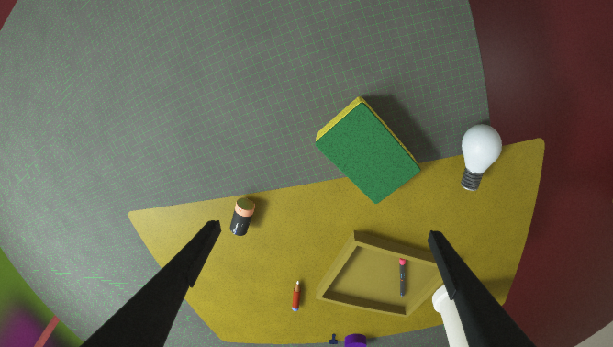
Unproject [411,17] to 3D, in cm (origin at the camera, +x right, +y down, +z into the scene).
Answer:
(11.1, -16.7, 24.8)

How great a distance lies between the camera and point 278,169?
1.148 ft

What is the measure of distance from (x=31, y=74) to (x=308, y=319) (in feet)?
2.40

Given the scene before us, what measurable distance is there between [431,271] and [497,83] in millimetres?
874

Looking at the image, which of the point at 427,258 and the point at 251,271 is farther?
the point at 251,271

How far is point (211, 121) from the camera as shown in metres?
0.33

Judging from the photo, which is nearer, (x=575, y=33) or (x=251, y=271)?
(x=251, y=271)

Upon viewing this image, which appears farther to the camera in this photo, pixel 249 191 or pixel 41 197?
pixel 41 197

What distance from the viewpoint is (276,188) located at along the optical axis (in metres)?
0.36

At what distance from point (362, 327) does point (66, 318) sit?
4.617ft

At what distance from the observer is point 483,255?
15.61 inches

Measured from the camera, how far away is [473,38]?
0.809ft

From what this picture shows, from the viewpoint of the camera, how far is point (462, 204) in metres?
0.35

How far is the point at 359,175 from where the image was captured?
30.4cm

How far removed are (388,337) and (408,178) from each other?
44.1 centimetres

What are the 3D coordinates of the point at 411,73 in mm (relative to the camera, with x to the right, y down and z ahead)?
(116, -110, 277)

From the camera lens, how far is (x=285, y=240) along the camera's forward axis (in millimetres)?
406

